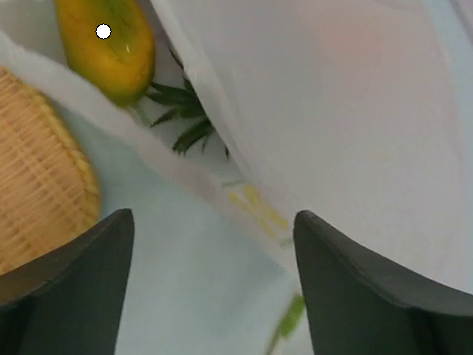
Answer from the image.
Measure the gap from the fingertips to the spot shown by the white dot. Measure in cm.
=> Something like 19.3 cm.
